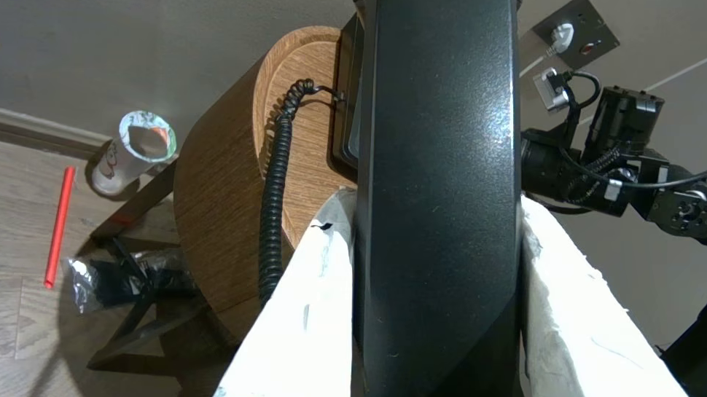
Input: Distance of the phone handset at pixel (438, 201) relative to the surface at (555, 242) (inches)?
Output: The actual distance between the surface at (555, 242) and the phone handset at pixel (438, 201) is close to 1.0 inches.
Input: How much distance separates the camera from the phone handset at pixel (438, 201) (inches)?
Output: The depth of the phone handset at pixel (438, 201) is 3.8 inches.
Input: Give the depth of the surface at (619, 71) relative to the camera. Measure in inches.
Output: The estimated depth of the surface at (619, 71) from the camera is 35.8 inches.
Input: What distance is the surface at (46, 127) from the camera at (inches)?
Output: From the viewpoint of this photo, the surface at (46, 127) is 34.2 inches away.
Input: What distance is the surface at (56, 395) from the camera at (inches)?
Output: The camera depth at the surface at (56, 395) is 30.5 inches.
